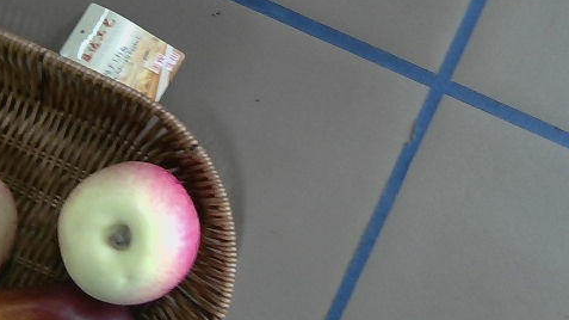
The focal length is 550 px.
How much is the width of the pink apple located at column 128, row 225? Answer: It measures about 7.7 cm.
